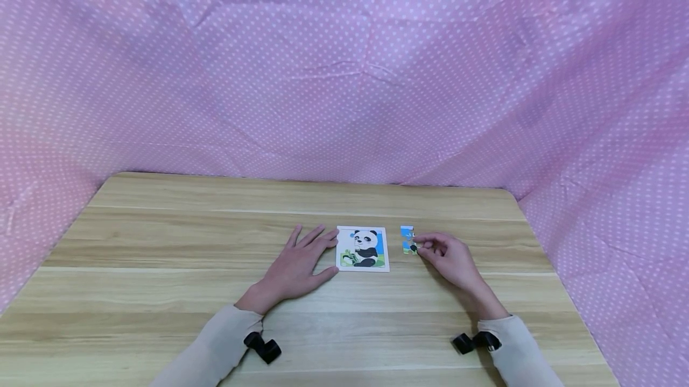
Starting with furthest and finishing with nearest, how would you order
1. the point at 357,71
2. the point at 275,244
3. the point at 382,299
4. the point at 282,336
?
the point at 275,244 → the point at 382,299 → the point at 282,336 → the point at 357,71

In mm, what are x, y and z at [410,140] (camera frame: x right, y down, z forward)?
(129, -122, 513)

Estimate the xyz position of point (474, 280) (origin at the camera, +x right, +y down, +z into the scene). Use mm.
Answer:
(221, 167, 435)

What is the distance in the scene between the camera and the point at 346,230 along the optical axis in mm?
549

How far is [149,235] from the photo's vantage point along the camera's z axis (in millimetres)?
495

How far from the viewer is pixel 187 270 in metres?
0.466

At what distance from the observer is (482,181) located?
2.149 ft

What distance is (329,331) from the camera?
1.406 feet

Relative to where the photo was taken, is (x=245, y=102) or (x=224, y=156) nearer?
(x=245, y=102)

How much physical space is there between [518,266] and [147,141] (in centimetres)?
84.7

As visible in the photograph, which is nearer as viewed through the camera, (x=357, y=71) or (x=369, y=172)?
(x=357, y=71)

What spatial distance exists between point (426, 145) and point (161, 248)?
58.2 cm

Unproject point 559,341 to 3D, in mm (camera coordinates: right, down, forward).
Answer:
(386, 300, 455)

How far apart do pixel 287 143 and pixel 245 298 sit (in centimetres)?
32.2

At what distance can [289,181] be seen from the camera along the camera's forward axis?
634mm

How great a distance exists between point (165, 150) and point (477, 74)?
24.94 inches

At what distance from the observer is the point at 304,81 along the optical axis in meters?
0.413

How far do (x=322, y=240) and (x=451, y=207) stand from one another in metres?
0.333

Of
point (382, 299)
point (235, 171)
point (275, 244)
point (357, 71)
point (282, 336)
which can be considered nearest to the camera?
point (357, 71)

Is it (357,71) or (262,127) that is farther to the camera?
(262,127)

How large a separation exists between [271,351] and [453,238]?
1.253 ft

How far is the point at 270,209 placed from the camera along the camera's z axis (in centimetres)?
56.1

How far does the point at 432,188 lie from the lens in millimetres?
661
